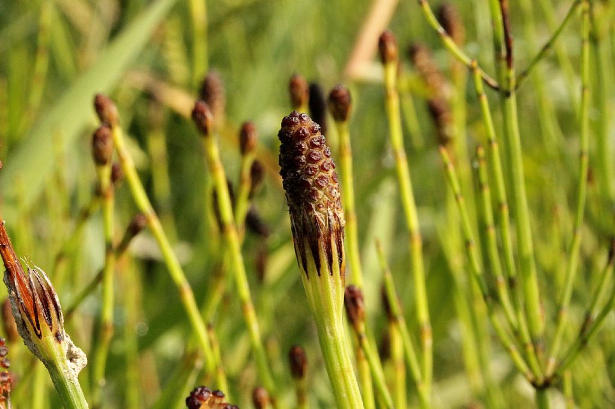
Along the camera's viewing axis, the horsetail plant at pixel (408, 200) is 6 inches out.
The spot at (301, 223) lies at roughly 4 inches from the camera.
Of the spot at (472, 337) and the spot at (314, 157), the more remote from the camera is the spot at (472, 337).
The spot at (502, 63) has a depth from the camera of 6 inches.
